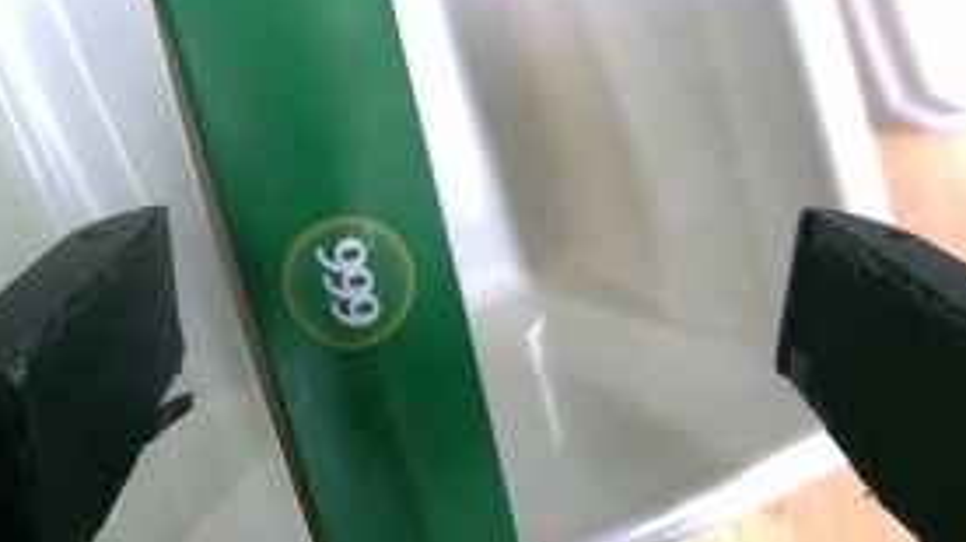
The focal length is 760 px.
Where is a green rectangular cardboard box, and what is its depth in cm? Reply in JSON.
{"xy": [334, 365], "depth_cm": 10.0}
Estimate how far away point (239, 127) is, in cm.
9.4
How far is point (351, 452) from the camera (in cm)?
10.2
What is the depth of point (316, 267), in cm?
9.7
